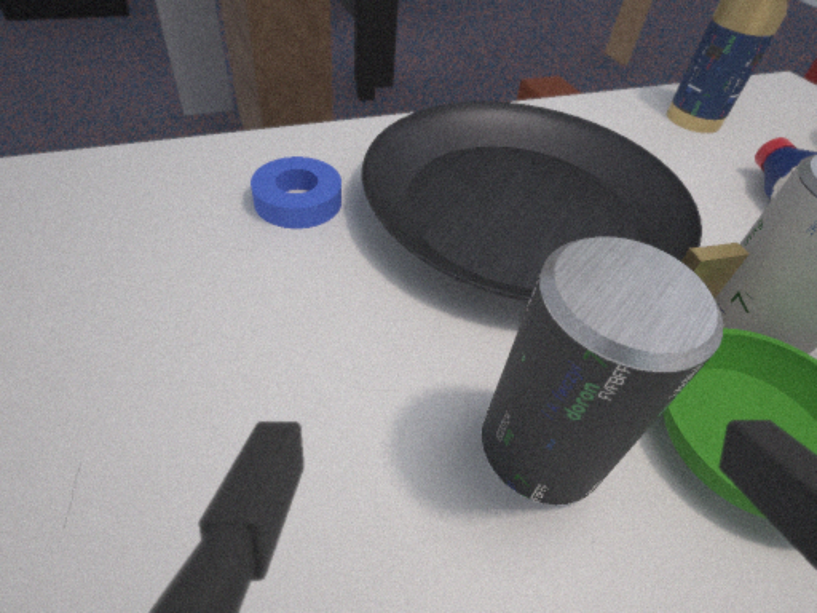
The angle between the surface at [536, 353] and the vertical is 0 degrees.
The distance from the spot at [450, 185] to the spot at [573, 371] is 273 mm.
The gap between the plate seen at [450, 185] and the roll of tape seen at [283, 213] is 19 mm.
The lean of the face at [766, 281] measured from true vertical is 0 degrees.
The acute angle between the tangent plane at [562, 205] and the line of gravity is 90 degrees.
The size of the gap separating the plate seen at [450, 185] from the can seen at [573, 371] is 46 mm.
